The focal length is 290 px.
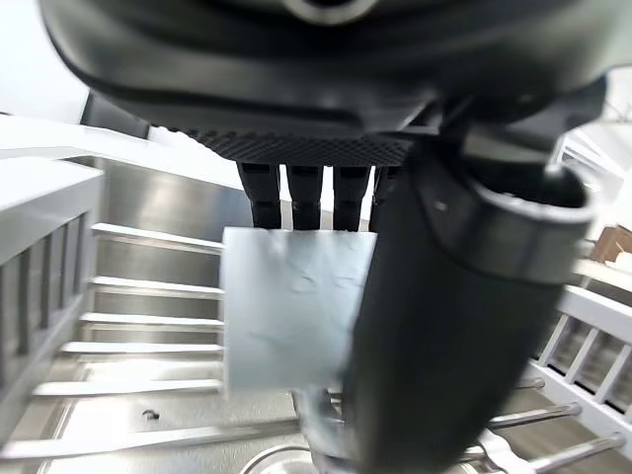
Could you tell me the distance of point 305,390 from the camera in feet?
0.321

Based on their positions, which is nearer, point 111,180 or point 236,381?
point 236,381

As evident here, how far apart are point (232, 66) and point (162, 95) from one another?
1.3cm

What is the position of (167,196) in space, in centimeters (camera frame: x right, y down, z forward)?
(-14.3, -4.8, 26.0)

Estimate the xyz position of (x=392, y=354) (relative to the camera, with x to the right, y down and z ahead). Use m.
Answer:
(0.014, 0.023, 0.064)

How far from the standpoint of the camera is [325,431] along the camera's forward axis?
9.0cm

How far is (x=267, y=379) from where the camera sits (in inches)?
3.85

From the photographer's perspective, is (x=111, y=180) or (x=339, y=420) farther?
(x=111, y=180)

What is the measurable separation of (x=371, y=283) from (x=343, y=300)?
4.4cm

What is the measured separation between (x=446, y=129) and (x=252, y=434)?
0.526 ft

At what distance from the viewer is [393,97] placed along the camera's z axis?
5.0cm

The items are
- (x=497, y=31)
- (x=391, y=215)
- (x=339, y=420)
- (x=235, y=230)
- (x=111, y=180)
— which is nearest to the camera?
(x=497, y=31)

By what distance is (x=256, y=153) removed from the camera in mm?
79

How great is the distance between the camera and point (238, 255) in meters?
0.113

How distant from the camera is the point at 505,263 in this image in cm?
4.7

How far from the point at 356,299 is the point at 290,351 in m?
0.031

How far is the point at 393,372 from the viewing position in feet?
0.215

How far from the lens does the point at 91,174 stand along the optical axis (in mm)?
161

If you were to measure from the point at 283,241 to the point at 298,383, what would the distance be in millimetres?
53

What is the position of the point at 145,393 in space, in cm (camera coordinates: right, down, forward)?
(-9.7, 7.5, 15.5)

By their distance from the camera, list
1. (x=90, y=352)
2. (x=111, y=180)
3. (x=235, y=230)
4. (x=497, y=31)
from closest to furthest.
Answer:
(x=497, y=31) → (x=235, y=230) → (x=90, y=352) → (x=111, y=180)

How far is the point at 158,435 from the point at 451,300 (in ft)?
0.504

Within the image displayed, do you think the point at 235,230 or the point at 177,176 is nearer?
the point at 235,230
